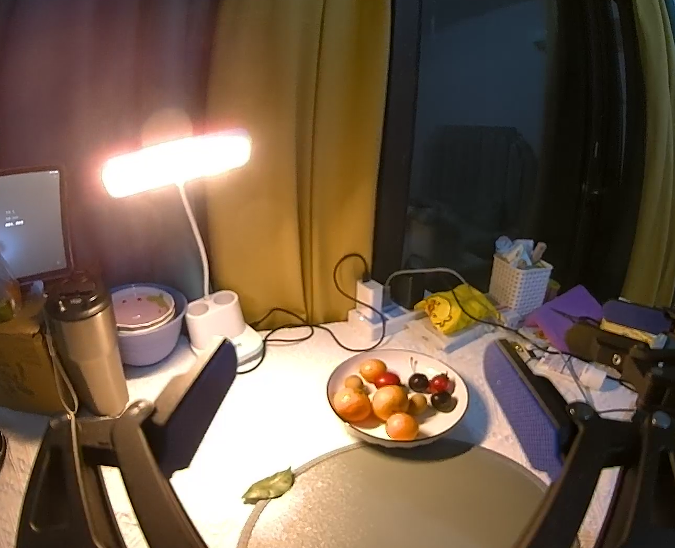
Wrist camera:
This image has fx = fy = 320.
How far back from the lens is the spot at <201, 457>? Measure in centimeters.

28.6

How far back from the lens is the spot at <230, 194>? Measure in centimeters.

42.8

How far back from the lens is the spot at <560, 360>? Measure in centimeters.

41.5

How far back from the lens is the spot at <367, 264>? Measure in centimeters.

54.9

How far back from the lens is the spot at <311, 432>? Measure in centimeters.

34.4

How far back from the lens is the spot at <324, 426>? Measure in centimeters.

35.3

